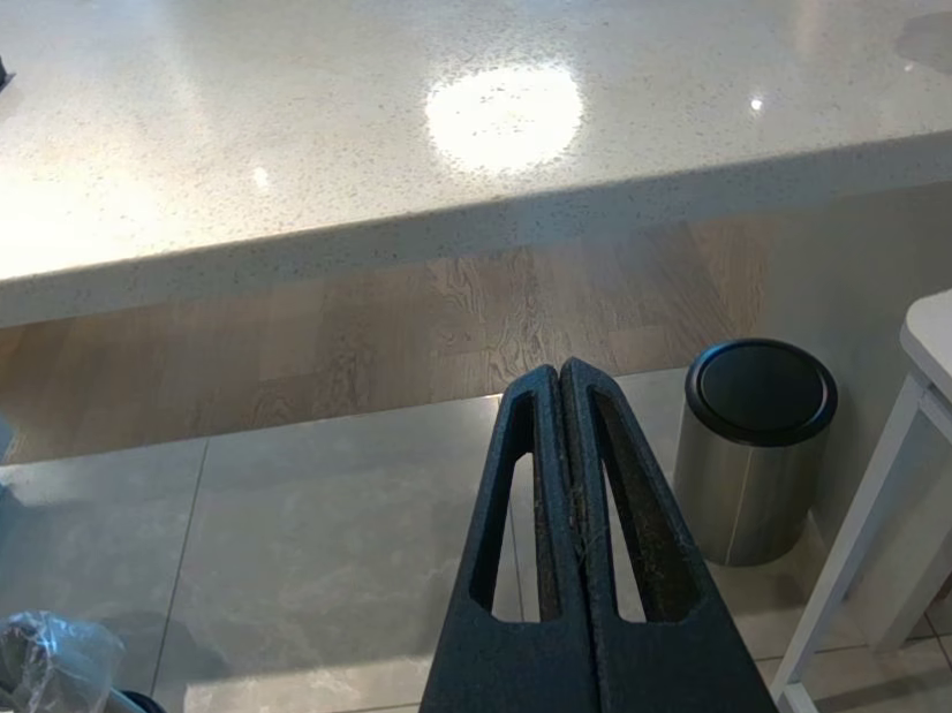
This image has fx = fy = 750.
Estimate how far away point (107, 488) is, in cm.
144.0
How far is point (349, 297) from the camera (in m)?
1.727
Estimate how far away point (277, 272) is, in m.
0.493
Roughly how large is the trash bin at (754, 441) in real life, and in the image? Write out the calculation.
True size ≈ 35.8 cm
Opposite edges: (739, 565), (767, 340)
Size in pixels = √((767 − 739)² + (565 − 340)²) = 227 px
